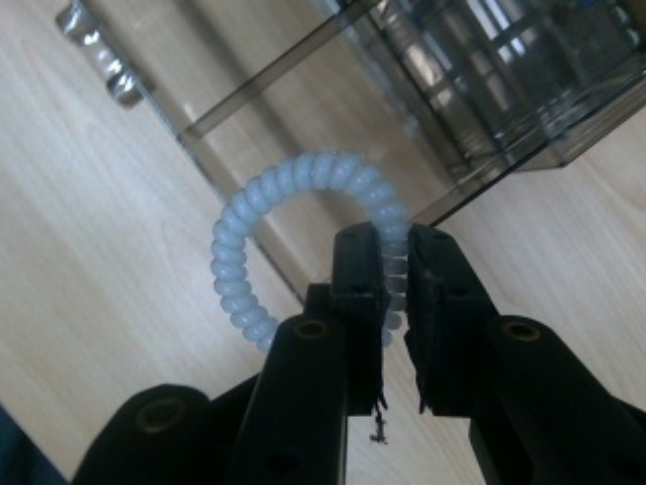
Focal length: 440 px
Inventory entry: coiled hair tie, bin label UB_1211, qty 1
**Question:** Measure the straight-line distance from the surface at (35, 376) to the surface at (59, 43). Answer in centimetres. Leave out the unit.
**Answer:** 17.2

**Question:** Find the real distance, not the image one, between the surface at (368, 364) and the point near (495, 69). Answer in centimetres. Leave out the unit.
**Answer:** 20.1

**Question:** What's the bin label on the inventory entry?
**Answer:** UB_1211

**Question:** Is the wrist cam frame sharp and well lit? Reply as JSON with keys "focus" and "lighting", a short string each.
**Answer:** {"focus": "somewhat soft", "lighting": "dim"}

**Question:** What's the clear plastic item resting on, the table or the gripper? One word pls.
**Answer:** Table

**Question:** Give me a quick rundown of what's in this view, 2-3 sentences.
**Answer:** A black two-finger gripper is holding a pale blue coiled ring, like a spiral hair tie. Behind it, a transparent smoky plastic container or organizer sits on a light wood-grain surface. A dark patch shows in the bottom left corner.

